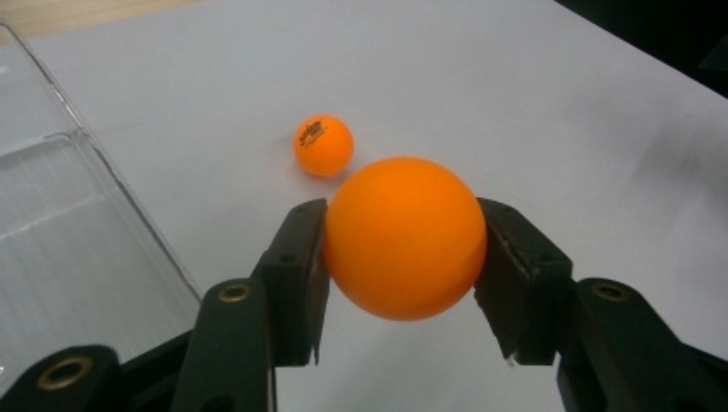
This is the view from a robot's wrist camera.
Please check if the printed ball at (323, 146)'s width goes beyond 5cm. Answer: No.
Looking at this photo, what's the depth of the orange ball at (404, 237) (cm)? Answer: About 7.0cm.
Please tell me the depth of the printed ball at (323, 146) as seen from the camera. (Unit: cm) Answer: About 23.2cm.
